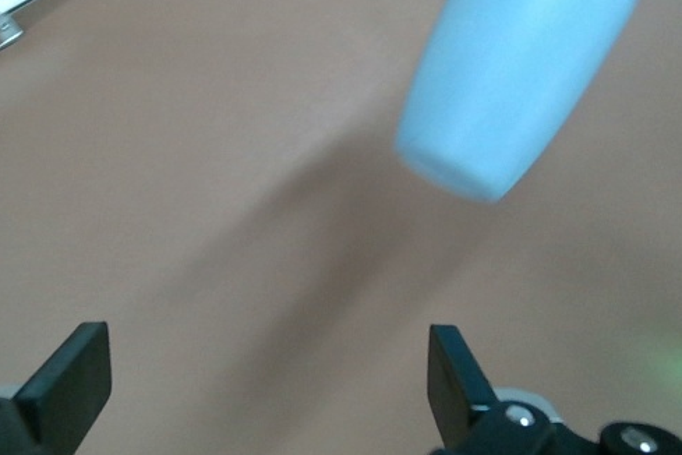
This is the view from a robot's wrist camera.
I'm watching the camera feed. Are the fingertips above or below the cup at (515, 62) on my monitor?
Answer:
The fingertips appear below the cup at (515, 62) in the picture.
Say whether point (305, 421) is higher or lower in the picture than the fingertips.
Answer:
Point (305, 421) is lower in the picture.
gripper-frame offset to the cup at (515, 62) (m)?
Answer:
0.112 m to the right, 0.097 m up and 0.103 m forward from the fingertips.
